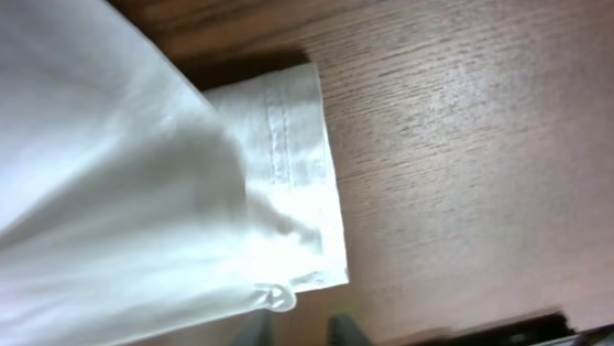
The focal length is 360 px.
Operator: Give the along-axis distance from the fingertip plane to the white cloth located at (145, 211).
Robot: Around 3.1 in to go.
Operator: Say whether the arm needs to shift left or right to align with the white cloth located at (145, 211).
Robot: Left, judging by the image.
